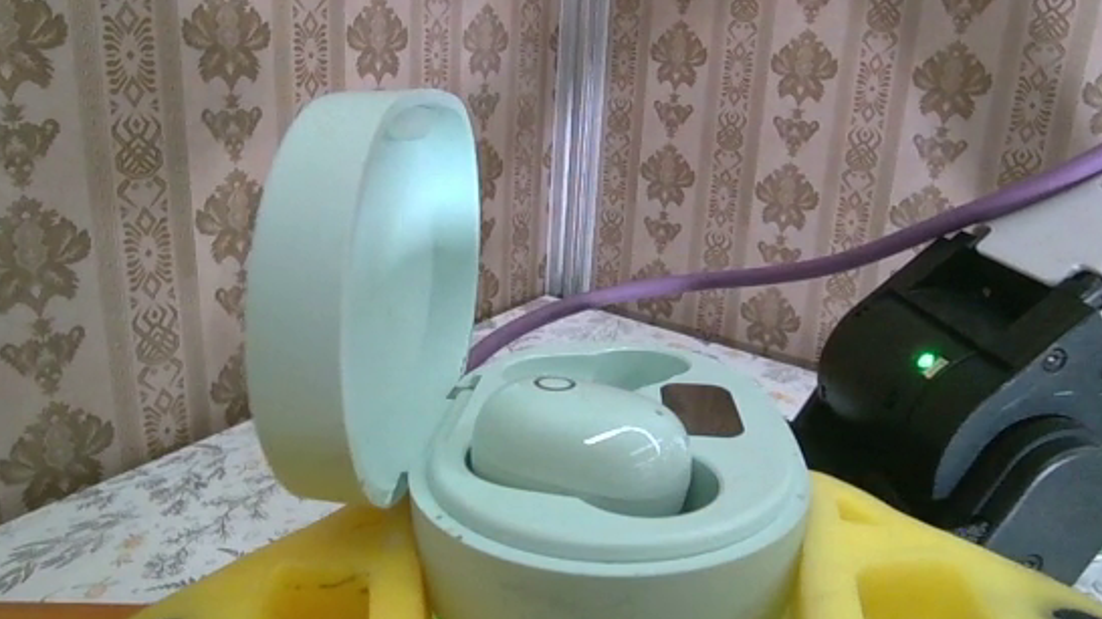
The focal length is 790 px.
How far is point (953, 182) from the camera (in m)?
0.735
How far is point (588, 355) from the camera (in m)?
0.103
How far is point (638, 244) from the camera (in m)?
0.935
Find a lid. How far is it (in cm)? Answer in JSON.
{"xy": [356, 188], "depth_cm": 6.1}
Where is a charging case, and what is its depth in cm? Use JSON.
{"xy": [588, 605], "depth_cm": 6.1}
